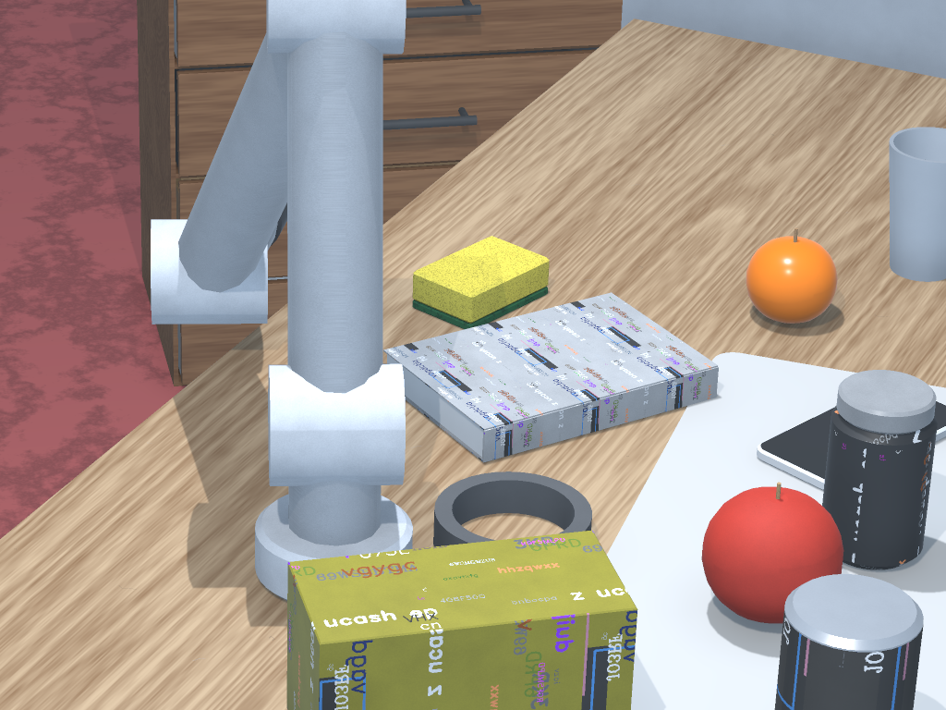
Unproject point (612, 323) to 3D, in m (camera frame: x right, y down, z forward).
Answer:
(0.097, -0.022, 2.070)

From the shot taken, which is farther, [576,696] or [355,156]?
[355,156]

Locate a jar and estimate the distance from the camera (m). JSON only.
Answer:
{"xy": [880, 467], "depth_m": 1.794}

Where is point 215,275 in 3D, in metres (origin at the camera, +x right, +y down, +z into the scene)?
(-0.172, -0.053, 1.987)

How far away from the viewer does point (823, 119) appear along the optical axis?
8.132 feet

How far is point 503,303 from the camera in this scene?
83.69 inches

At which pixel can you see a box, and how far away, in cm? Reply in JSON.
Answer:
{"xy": [462, 629], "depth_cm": 157.9}

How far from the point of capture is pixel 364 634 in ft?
5.15

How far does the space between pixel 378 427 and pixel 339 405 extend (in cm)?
2.6

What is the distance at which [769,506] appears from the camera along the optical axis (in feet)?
5.73

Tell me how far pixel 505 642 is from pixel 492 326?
1.639 feet

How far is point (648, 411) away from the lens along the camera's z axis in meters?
2.00

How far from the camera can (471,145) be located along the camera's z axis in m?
3.39

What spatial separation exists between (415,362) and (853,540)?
1.135 ft

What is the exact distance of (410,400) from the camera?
200.8cm

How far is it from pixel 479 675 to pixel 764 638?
23.6cm

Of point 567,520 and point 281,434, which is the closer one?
point 281,434

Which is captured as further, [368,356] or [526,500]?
[526,500]

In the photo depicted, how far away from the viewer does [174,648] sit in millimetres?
1730
